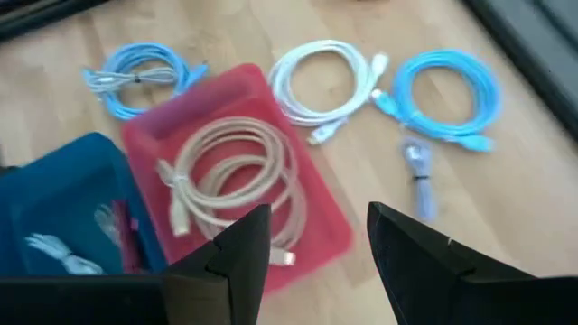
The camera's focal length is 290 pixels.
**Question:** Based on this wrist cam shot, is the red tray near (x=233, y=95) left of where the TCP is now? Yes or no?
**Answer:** Yes

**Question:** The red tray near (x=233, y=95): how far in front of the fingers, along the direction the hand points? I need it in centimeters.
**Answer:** 31.7 centimeters

